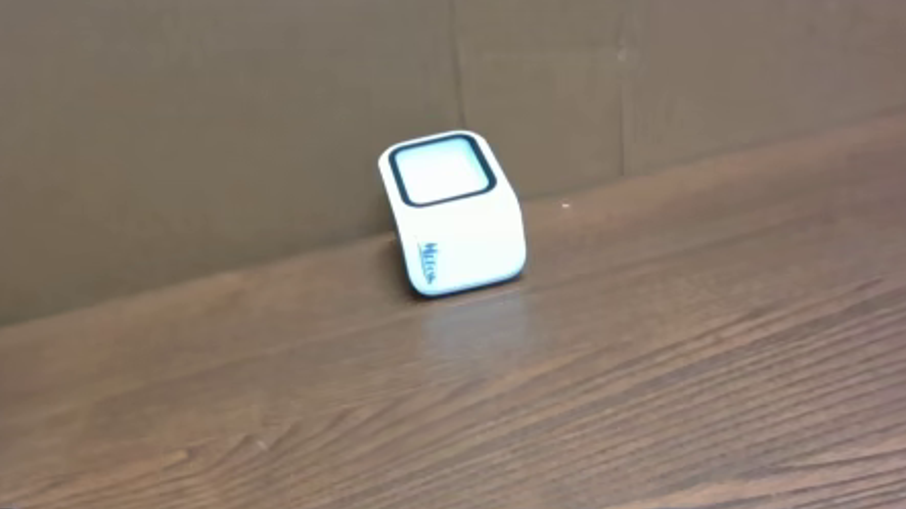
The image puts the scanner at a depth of 19 inches.
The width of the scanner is 4 inches.
